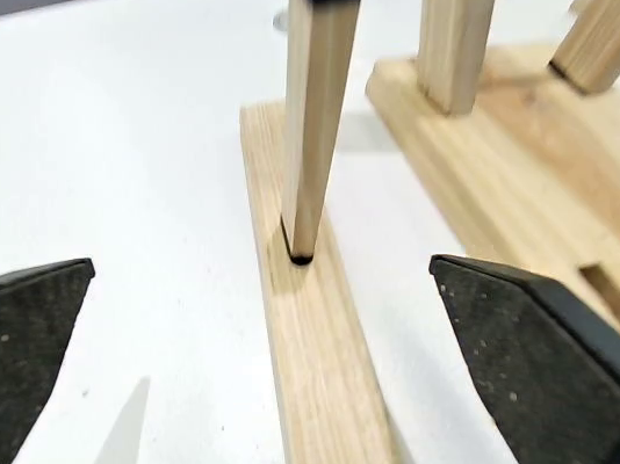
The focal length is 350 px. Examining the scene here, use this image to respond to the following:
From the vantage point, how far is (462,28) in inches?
7.02

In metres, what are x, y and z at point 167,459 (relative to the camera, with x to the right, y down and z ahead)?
(-0.052, 0.083, 0.120)

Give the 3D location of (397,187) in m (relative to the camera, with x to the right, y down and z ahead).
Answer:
(0.051, -0.026, 0.211)

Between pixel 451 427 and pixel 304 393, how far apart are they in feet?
0.194

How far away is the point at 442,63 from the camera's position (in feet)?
0.651

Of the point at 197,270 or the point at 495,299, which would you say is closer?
the point at 495,299

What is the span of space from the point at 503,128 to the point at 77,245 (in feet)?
0.804

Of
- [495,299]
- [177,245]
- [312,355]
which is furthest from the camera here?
[177,245]

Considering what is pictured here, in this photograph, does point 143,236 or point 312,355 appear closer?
point 312,355

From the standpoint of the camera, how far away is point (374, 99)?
0.252 meters

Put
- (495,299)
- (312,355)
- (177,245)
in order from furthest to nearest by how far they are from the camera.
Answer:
(177,245) → (312,355) → (495,299)

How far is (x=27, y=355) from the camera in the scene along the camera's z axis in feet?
0.234

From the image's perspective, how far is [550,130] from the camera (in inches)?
8.51

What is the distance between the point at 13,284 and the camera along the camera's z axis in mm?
71

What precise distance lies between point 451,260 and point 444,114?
142 mm

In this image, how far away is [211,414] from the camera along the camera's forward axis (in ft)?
0.427

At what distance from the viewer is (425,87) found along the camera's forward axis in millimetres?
226

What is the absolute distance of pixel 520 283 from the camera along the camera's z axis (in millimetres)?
75

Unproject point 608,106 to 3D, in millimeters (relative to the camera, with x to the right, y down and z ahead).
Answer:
(185, -77, 236)

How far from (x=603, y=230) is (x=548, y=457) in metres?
0.148

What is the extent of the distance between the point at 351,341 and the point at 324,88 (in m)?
0.090

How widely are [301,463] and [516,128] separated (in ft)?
0.682

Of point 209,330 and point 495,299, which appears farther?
point 209,330
